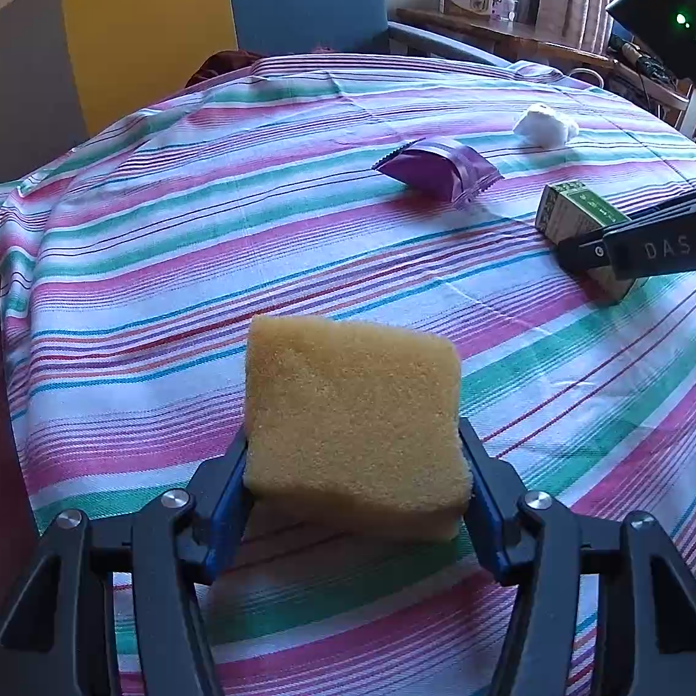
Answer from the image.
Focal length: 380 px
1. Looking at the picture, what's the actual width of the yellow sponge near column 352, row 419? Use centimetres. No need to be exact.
6 cm
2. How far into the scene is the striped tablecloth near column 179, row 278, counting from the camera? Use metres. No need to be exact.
0.17 m
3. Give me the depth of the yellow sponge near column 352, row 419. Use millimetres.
94 mm
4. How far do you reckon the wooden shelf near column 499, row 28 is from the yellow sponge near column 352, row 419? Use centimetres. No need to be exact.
106 cm
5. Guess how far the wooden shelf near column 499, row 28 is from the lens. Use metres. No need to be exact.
0.69 m
